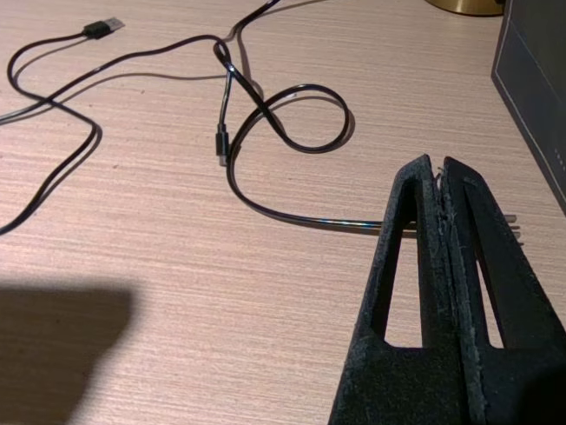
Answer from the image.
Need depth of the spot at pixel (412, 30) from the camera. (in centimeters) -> 46.9 cm
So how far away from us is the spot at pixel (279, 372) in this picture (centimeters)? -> 28.4 cm
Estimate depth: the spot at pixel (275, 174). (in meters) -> 0.373 m
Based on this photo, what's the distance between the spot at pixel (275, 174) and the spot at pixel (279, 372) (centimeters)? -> 13.7 cm
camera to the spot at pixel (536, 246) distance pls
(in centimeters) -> 31.6 cm
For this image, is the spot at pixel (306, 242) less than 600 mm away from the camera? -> yes
